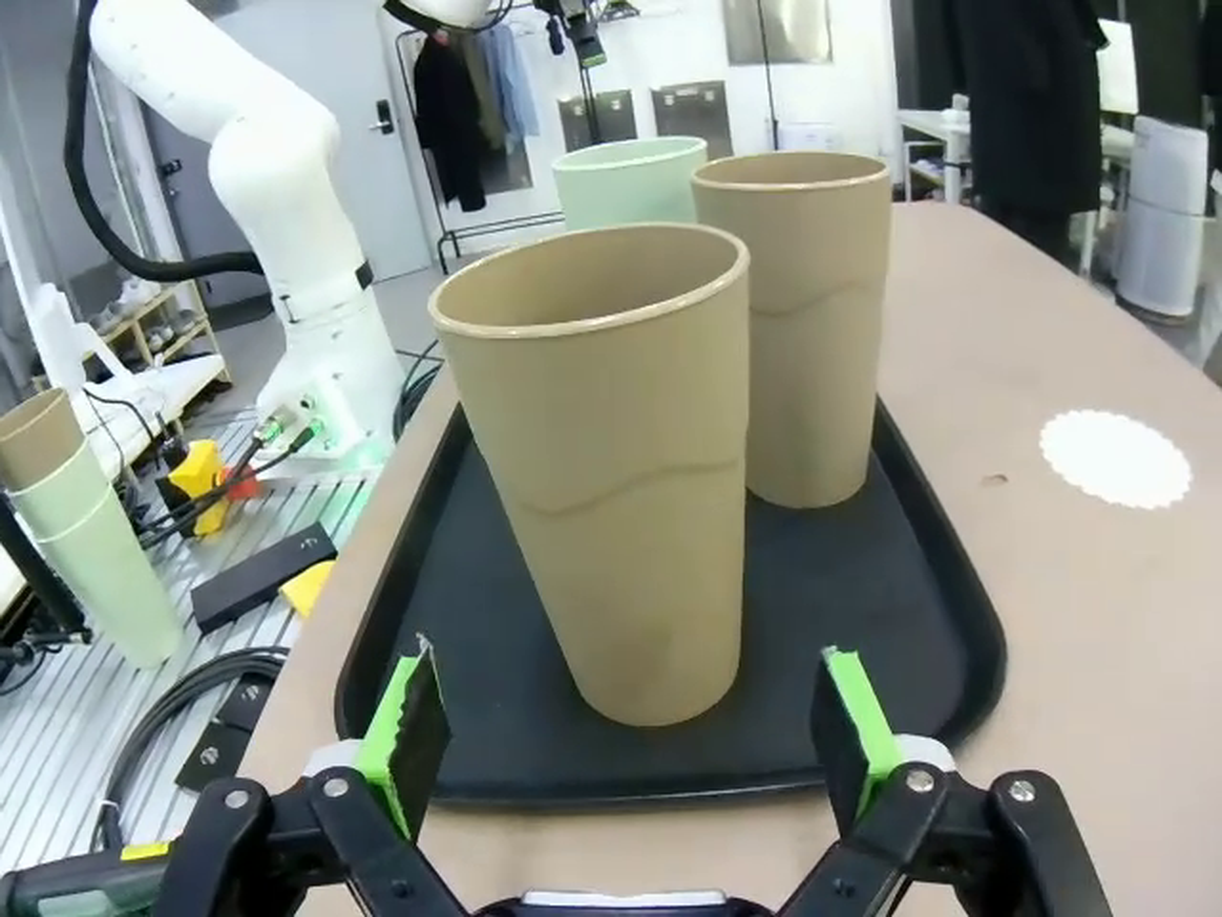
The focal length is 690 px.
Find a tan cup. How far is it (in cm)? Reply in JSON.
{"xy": [596, 344], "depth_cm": 14.5}
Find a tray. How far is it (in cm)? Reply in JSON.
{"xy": [867, 574], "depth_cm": 28.1}
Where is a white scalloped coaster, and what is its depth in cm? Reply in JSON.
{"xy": [1117, 459], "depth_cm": 31.7}
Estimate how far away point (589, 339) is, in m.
0.144
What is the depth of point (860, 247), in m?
0.247
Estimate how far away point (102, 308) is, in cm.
260.2
